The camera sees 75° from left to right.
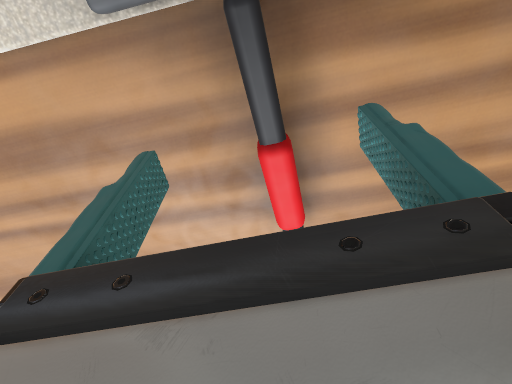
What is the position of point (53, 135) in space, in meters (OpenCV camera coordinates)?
(-0.147, -0.041, 0.242)

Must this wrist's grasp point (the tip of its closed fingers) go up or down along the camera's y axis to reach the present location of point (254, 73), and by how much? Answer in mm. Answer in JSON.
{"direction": "up", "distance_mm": 37}

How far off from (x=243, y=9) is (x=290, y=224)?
0.145m

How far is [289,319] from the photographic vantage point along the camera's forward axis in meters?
0.055

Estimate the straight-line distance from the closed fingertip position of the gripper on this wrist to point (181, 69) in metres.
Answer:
0.083

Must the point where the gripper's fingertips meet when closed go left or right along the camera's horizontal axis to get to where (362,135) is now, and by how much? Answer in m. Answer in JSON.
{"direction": "right", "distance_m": 0.054}

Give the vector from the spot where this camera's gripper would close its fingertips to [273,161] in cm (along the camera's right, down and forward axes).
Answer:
(1.0, 0.5, 1.9)

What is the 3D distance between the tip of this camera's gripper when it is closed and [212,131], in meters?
0.068

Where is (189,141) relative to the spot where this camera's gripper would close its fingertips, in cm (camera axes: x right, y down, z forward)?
(-4.9, -1.3, 6.0)

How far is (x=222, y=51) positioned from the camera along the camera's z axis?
0.214 m

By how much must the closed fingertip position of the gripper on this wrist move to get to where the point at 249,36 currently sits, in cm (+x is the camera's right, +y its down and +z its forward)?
(-0.4, -5.0, -2.6)

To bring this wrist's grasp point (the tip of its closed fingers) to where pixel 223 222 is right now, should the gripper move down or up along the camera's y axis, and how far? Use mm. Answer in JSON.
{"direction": "down", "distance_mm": 49}

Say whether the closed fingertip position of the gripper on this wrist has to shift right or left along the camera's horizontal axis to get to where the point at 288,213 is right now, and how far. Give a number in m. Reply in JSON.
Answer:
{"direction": "right", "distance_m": 0.022}

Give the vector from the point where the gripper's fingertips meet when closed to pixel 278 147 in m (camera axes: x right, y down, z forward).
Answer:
(0.013, -0.003, 0.015)

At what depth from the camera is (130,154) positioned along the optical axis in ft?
0.818

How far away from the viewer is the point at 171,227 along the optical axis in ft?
0.925

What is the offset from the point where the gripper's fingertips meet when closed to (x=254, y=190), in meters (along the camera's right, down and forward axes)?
(-0.002, 0.023, 0.080)

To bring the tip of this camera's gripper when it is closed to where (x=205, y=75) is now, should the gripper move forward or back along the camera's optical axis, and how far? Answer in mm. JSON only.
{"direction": "forward", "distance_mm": 37}
